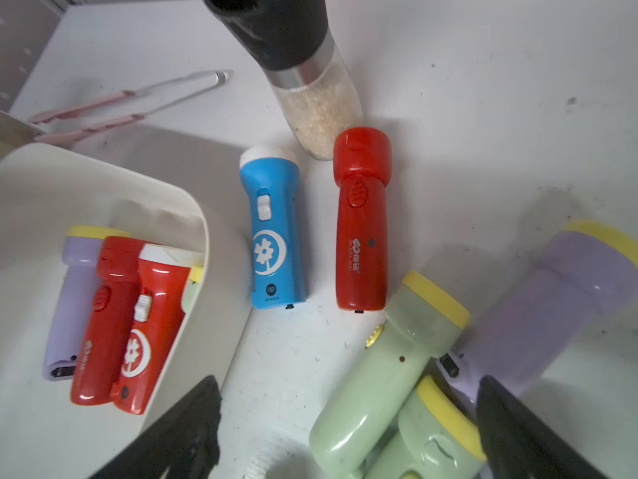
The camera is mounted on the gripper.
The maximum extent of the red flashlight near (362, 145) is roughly 11.8 centimetres.
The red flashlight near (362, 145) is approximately 3.3 centimetres in width.
